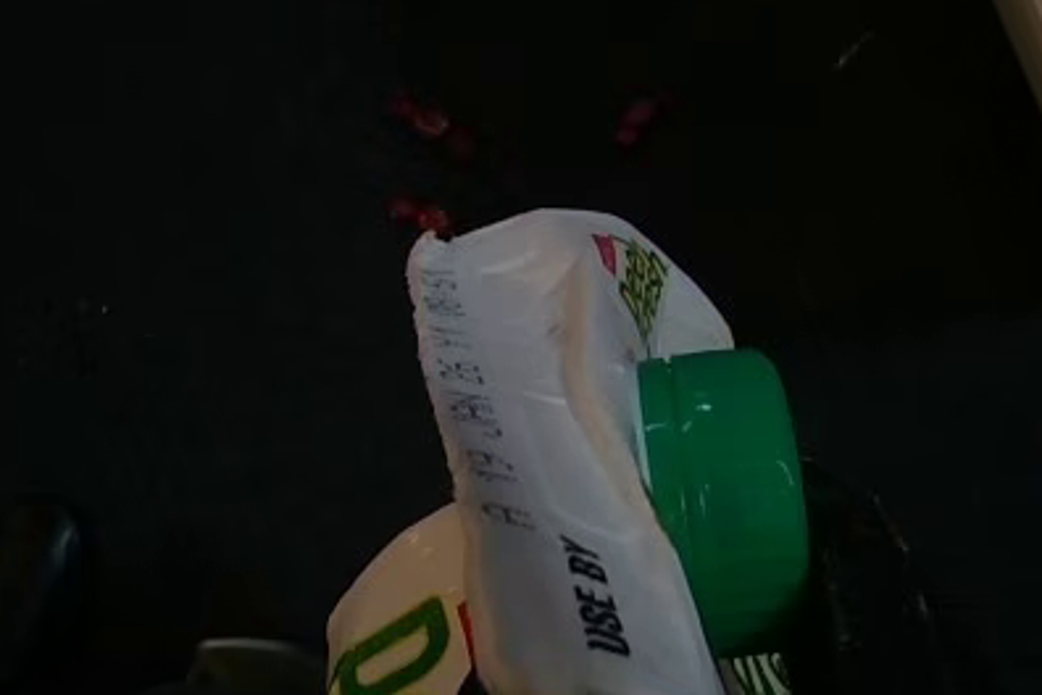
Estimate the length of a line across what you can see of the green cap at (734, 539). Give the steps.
True size ~ 2.4 cm
Endpoints: (706, 355), (751, 651)
Size in pixels = sqrt((751 - 706)**2 + (651 - 355)**2) = 299 px
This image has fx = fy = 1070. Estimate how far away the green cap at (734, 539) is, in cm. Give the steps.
Distance from the camera = focal length * true size / size in pixels = 1070 * 2.4 / 299 = 8.6 cm
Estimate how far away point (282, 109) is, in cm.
67.5
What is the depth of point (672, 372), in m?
0.09
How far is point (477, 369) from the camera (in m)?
0.08
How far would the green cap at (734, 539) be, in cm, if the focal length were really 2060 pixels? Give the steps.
Distance from the camera = focal length * true size / size in pixels = 2060 * 2.4 / 299 = 16.5 cm
